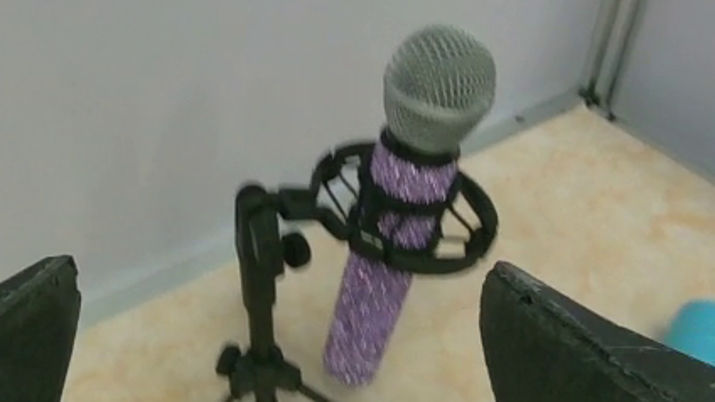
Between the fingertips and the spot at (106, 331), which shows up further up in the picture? The fingertips
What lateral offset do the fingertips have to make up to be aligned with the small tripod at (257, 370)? 0.3 in left
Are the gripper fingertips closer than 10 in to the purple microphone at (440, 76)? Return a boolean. True
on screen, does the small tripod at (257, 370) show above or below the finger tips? Below
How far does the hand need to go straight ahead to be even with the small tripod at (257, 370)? 4.4 in
